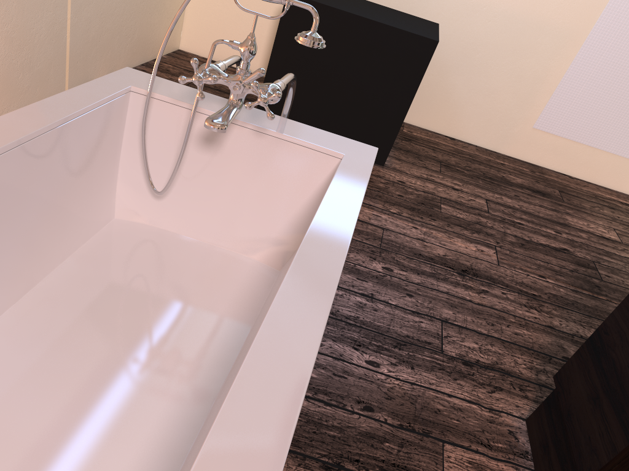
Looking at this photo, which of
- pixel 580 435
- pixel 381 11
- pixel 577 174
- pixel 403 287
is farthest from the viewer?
pixel 577 174

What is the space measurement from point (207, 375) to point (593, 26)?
12.5 feet

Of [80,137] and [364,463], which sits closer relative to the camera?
[80,137]

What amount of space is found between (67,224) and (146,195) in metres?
0.28

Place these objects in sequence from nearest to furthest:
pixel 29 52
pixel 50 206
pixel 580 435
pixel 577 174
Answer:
1. pixel 50 206
2. pixel 580 435
3. pixel 29 52
4. pixel 577 174

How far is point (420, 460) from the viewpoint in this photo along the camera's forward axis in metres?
1.58

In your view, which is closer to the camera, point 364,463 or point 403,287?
point 364,463

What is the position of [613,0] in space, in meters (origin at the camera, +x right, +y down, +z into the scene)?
(2.00, -1.73, 3.65)

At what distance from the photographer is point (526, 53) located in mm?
3921

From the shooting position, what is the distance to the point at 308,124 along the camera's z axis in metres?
3.35

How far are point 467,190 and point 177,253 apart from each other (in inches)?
93.1

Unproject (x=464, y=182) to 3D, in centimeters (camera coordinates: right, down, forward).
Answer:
(98, -49, 355)

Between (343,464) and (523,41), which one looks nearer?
(343,464)

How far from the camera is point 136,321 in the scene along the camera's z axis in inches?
50.9

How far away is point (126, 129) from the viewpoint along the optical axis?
61.6 inches

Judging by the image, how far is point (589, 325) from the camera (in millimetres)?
2454

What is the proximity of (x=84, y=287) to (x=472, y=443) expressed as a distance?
122 centimetres

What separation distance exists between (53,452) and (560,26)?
4.07m

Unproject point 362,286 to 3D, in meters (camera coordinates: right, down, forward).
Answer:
(0.20, 0.12, 2.22)

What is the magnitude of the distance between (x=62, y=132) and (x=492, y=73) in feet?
11.6

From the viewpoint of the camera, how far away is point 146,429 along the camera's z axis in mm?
1068

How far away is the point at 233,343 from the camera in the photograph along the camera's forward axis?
4.33 feet

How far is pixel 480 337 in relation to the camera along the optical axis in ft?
7.05
